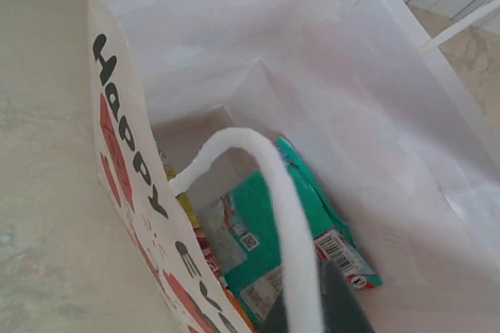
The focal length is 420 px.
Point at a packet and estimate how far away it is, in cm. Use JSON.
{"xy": [238, 225], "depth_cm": 33.0}
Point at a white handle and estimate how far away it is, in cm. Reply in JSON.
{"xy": [305, 292], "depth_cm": 7.5}
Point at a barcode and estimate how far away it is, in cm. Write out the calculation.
Pixel: (328, 242)
Endpoints: (324, 234), (351, 273)
Apparent size = √((351 − 324)² + (273 − 234)²) = 47 px
Physical size ≈ 3.6 cm
Depth = focal length × physical size ÷ apparent size = 420 × 3.6 ÷ 47 = 32.2 cm
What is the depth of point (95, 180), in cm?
35.2
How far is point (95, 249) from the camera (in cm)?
33.7
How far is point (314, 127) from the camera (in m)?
0.29
